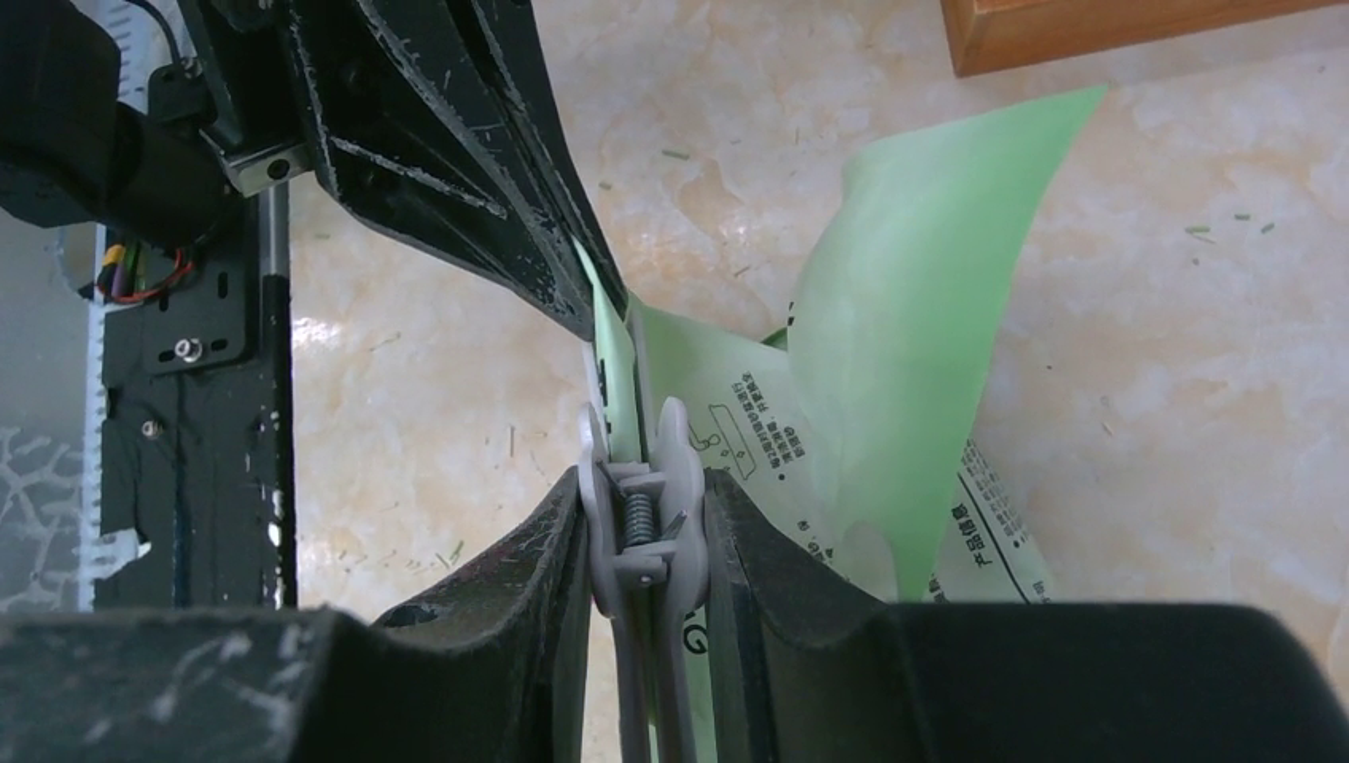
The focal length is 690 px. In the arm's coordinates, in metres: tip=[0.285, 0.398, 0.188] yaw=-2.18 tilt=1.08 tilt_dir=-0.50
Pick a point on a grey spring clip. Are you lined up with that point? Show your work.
Grey spring clip: pixel (641, 509)
Going straight down, the gripper lands at: (656, 481)
Gap right in the image ≈ 0.000 m
Gap up in the image ≈ -0.006 m
Image right, in the arm's axes = (cos(yaw), sin(yaw)) = (cos(-2.18), sin(-2.18)) = (-0.572, -0.820)
Image up, in the arm's axes = (-sin(yaw), cos(yaw)) = (0.820, -0.572)
Move = gap right × image right + gap up × image up = 0.000 × (-0.572, -0.820) + (-0.006) × (0.820, -0.572) = (-0.005, 0.003) m
Target = tip + move = (0.285, 0.398) + (-0.005, 0.003) = (0.280, 0.401) m
Distance to move = √((-0.005)² + 0.003²) = 0.006 m
Lined up (within 0.02 m)? 0.006 < 0.02, so yes
